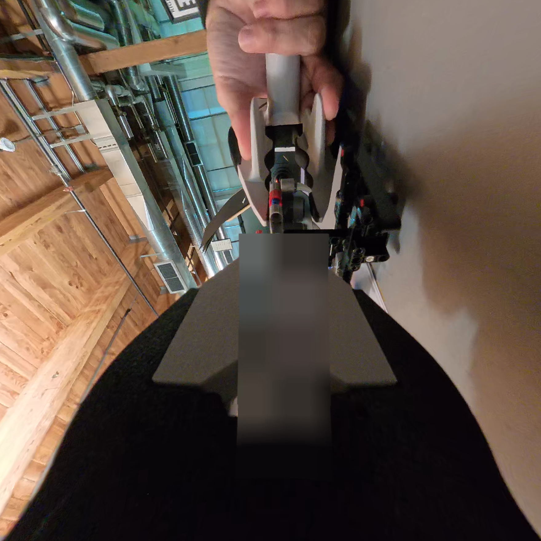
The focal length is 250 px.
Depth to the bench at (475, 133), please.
3.1 in
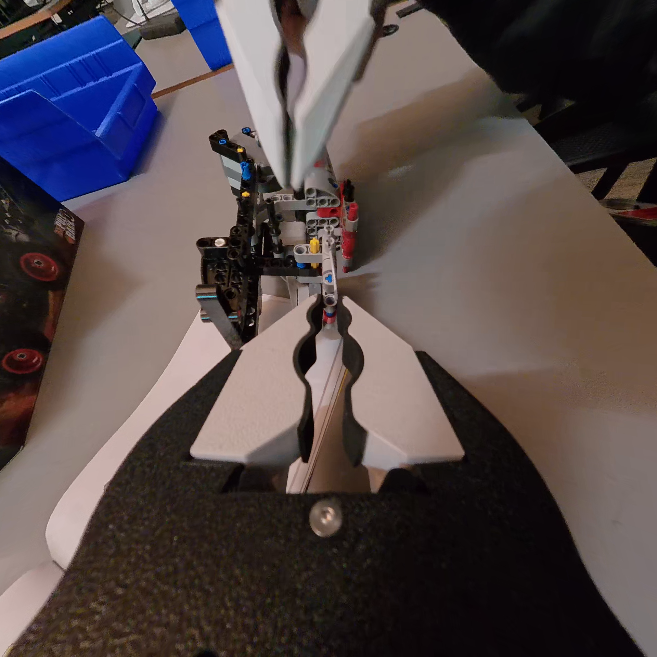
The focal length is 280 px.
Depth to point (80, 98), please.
16.6 in
